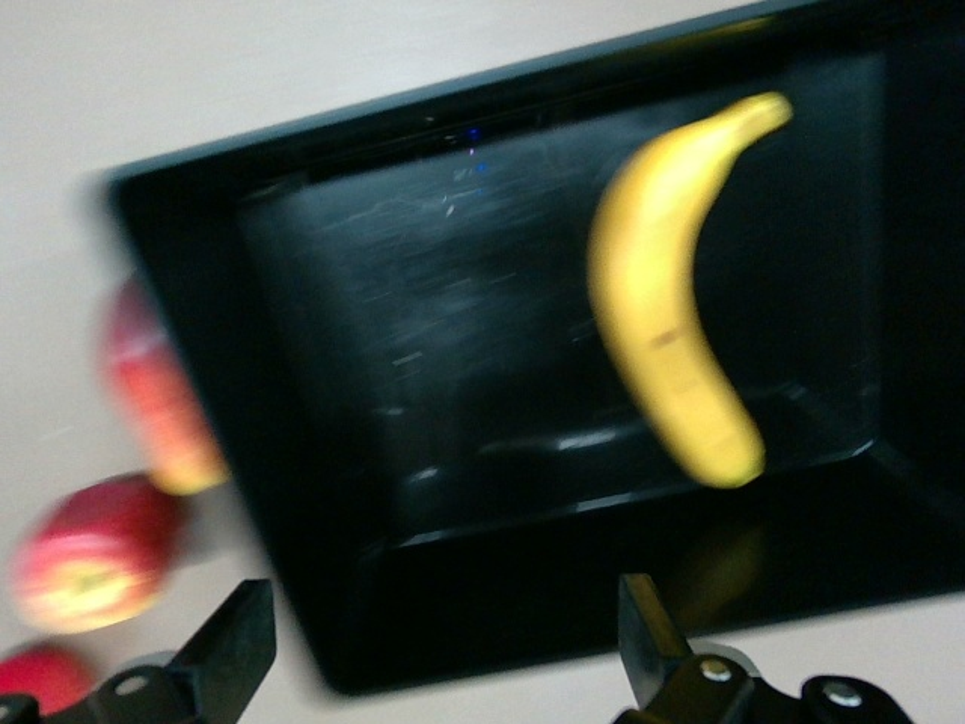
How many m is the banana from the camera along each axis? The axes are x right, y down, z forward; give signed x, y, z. (0.084, -0.037, 0.264)
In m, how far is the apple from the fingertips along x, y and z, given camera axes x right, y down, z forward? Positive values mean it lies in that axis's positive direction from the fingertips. (-0.188, 0.029, 0.125)
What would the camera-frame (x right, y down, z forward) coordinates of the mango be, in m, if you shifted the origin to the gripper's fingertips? (-0.141, -0.051, 0.096)
